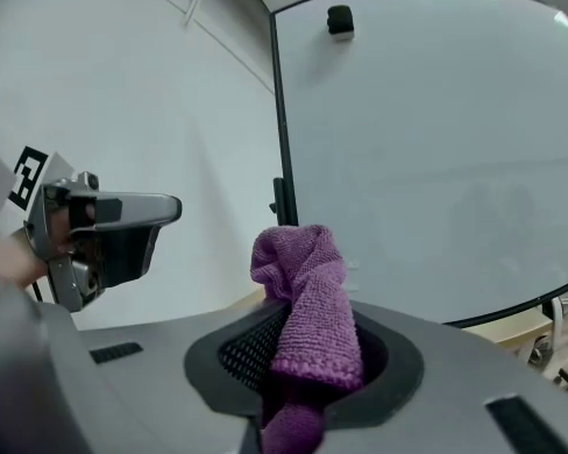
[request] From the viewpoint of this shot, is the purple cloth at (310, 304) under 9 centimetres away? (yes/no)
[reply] Yes.
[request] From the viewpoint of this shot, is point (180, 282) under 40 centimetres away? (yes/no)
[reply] No.
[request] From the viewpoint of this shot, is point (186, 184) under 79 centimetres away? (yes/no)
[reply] Yes.
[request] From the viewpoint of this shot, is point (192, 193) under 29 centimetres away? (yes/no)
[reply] No.
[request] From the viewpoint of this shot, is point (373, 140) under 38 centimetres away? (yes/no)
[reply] Yes.
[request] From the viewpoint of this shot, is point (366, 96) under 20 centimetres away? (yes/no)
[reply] No.
